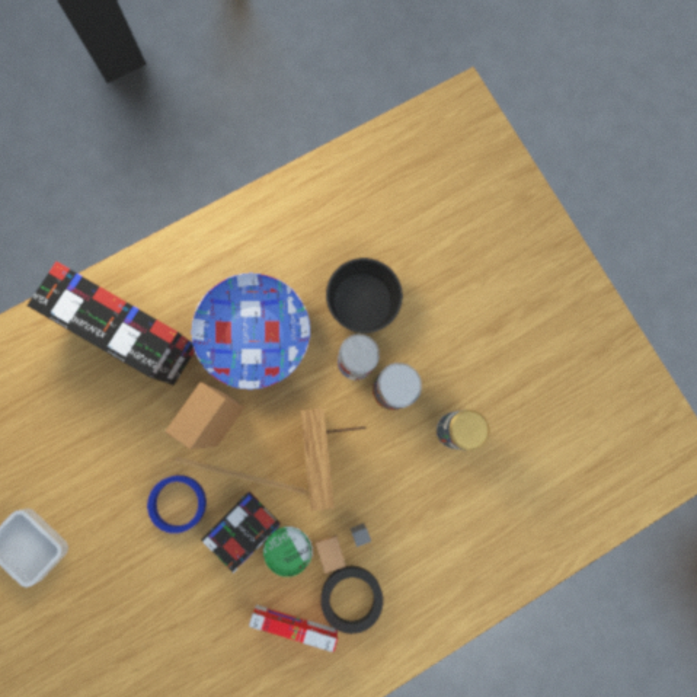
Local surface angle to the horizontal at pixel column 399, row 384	0°
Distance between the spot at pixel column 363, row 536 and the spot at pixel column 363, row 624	0.156m
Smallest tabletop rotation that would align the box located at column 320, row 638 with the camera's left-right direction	17°
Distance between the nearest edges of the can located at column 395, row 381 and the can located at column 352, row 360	0.014m
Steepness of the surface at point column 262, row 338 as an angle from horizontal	0°
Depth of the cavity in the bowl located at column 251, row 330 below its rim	0.056m
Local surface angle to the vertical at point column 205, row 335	42°
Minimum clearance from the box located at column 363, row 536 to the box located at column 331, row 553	0.026m
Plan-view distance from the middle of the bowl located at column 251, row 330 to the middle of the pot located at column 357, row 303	0.207m
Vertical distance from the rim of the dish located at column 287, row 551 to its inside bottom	0.011m
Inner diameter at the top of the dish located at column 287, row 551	0.082m
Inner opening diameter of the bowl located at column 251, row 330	0.201m
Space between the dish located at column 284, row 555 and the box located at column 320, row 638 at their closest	0.059m
